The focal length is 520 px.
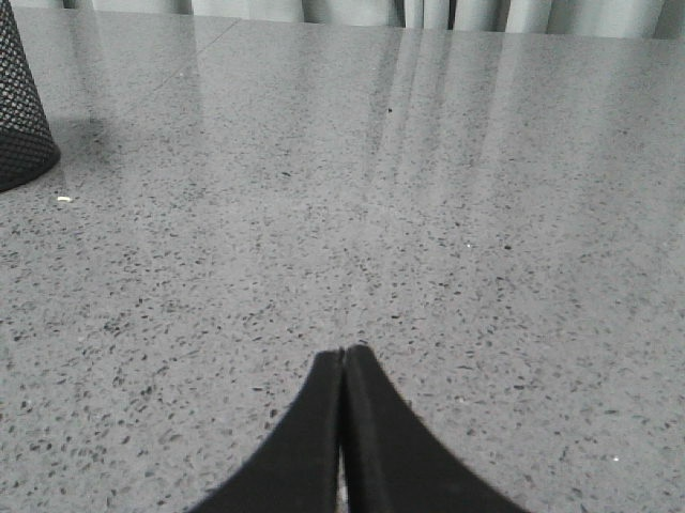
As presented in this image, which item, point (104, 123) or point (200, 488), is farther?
point (104, 123)

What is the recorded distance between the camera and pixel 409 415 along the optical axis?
0.084 m

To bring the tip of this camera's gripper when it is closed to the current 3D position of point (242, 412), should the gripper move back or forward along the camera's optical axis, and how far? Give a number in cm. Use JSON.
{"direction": "forward", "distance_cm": 4.9}

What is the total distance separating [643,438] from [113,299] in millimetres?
191

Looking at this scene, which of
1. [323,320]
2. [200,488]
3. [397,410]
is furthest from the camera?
[323,320]

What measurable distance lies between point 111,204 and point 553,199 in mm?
227

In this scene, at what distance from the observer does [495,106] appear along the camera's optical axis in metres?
0.389

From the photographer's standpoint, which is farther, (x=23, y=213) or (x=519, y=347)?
(x=23, y=213)

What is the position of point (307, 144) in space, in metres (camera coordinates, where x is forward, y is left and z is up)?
(0.328, 0.024, 0.063)

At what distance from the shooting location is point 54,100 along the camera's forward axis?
0.375m

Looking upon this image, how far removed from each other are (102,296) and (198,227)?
0.185ft

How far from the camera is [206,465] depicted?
0.496 feet

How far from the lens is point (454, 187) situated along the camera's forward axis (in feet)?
0.943

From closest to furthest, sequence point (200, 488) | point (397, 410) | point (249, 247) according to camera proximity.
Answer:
1. point (397, 410)
2. point (200, 488)
3. point (249, 247)

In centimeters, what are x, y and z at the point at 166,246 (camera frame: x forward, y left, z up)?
(23.6, 8.1, 0.0)

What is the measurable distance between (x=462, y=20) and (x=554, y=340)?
0.494 metres

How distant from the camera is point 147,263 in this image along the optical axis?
8.88 inches

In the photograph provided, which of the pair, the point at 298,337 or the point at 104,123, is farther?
the point at 104,123

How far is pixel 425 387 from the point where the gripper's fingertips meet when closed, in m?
0.066

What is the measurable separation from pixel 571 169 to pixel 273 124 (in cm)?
18.9

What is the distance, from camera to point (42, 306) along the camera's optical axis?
0.202 m

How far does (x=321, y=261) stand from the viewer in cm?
23.0

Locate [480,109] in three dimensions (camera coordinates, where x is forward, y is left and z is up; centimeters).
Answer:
(38.4, -9.7, 9.9)

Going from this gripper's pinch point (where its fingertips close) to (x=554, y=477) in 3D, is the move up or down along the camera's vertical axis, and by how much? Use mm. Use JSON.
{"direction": "down", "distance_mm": 34}

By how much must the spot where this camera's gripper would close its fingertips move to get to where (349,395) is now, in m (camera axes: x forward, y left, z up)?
(-0.026, 0.000, 0.005)

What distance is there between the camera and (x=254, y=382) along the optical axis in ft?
0.575

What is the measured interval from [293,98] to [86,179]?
0.544 ft
